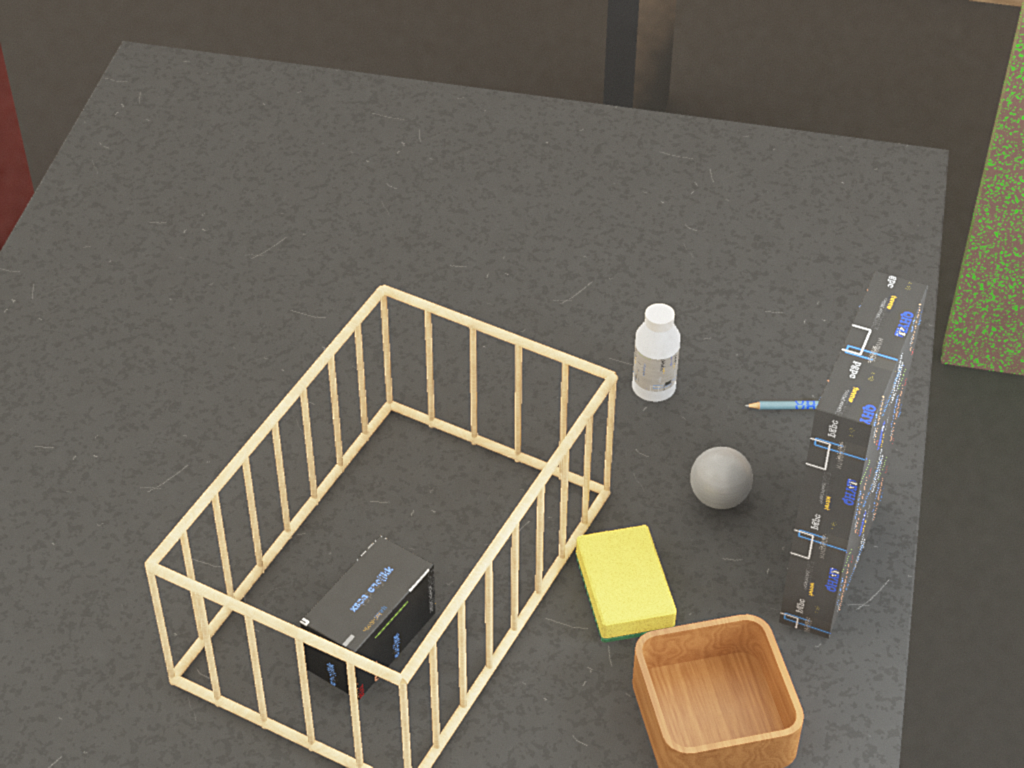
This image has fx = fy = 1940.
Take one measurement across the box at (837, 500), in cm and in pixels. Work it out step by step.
Real size: about 35.8 cm
Endpoints: (809, 632), (887, 274)
Apparent size = sqrt((887 - 809)^2 + (632 - 274)^2) = 366 px
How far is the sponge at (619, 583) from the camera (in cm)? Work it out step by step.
Real size: about 7.9 cm
Endpoints: (587, 593), (662, 570)
Apparent size = sqrt((662 - 587)^2 + (593 - 570)^2) = 78 px
Depth = focal length * real size / apparent size = 1940 * 7.9 / 78 = 196.5 cm
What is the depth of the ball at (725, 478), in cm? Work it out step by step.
Real size: about 6.2 cm
Endpoints: (690, 478), (752, 478)
Apparent size = 752 - 690 = 62 px
Depth = focal length * real size / apparent size = 1940 * 6.2 / 62 = 194.0 cm
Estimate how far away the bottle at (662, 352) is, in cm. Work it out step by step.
Real size: about 4.5 cm
Endpoints: (635, 351), (678, 354)
Apparent size = sqrt((678 - 635)^2 + (354 - 351)^2) = 43 px
Depth = focal length * real size / apparent size = 1940 * 4.5 / 43 = 203.0 cm
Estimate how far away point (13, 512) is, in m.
1.980
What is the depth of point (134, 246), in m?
2.261
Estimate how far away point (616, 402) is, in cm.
209.1
